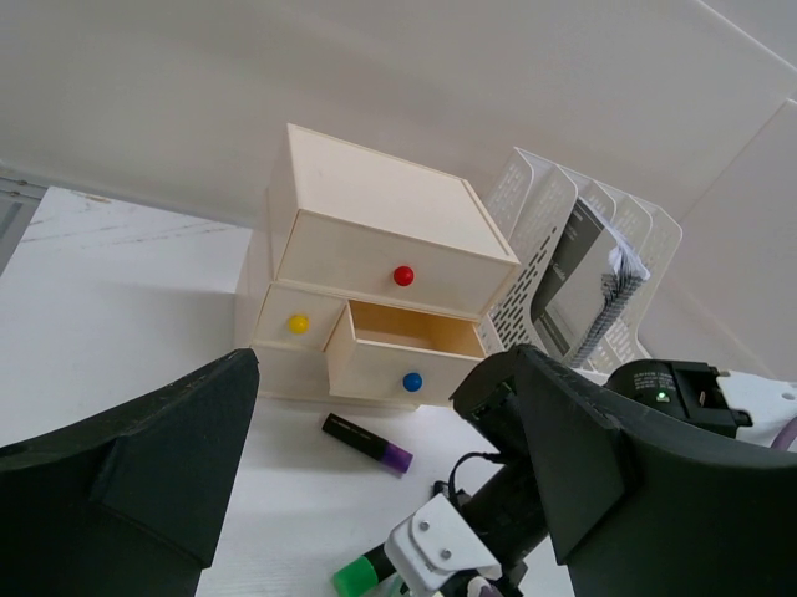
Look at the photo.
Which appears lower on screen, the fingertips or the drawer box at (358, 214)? the fingertips
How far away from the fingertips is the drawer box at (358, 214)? 11.3 in
